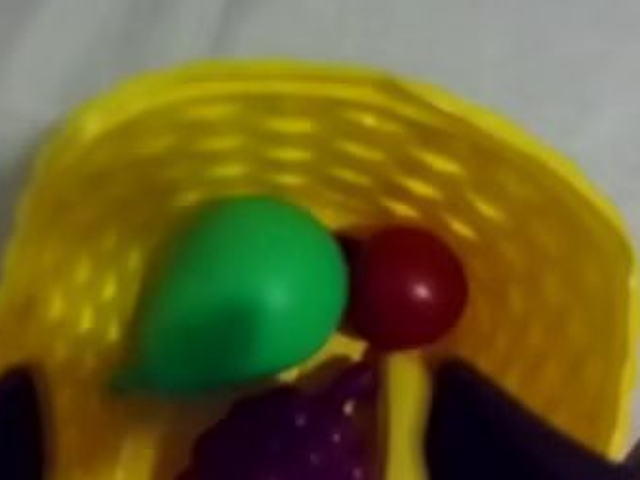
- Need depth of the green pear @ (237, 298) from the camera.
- About 26.5 cm.
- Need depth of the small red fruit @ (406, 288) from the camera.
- About 27.6 cm.
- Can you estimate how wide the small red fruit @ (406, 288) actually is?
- About 4.8 cm.
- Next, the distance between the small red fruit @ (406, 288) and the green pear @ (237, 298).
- About 6.6 cm.
